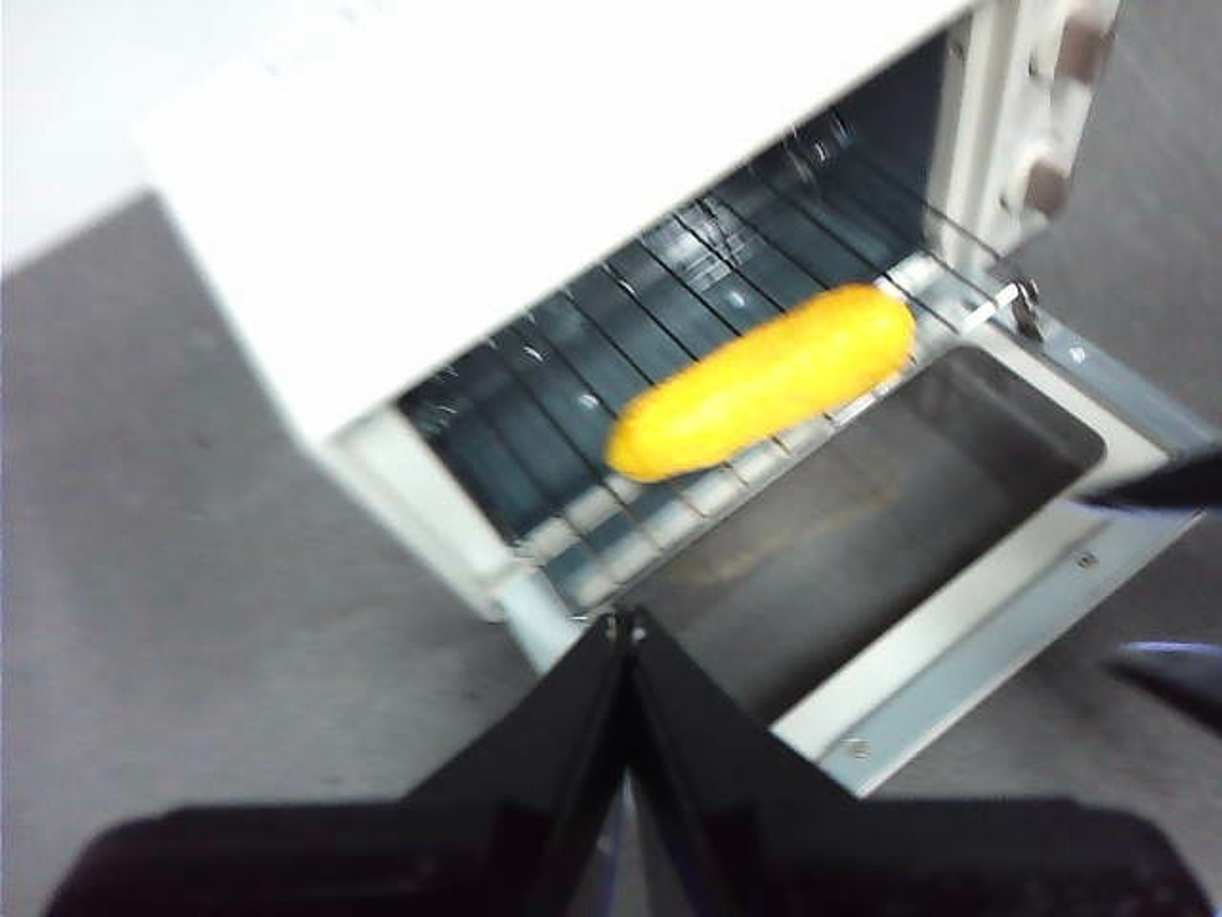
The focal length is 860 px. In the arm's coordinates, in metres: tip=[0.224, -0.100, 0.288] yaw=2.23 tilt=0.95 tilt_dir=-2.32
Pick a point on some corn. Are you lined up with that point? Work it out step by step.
Corn: at (821, 354)
Going straight down, the gripper lands at: (783, 898)
Error right in the image ≈ 0.044 m
Error up in the image ≈ 0.195 m
Image right, in the arm's axes = (cos(yaw), sin(yaw)) = (cos(2.23), sin(2.23)) = (-0.612, 0.790)
Image up, in the arm's axes = (-sin(yaw), cos(yaw)) = (-0.790, -0.612)
Move = error right × image right + error up × image up = 0.044 × (-0.612, 0.790) + 0.195 × (-0.790, -0.612) = (-0.181, -0.085) m
Goal = tip + move = (0.224, -0.100) + (-0.181, -0.085) = (0.043, -0.185) m
Distance to move = √((-0.181)² + (-0.085)²) = 0.200 m
Lined up (within 0.02 m)? 0.200 ≥ 0.02, so no
